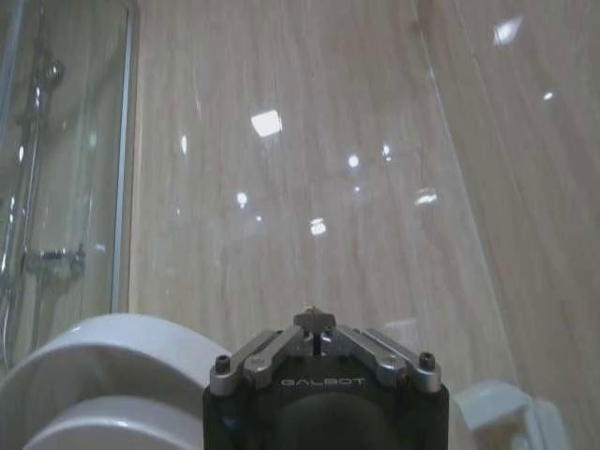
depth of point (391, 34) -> 89 centimetres
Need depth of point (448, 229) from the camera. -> 73 centimetres
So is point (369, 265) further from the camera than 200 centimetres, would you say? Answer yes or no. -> no
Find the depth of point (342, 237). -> 80 centimetres
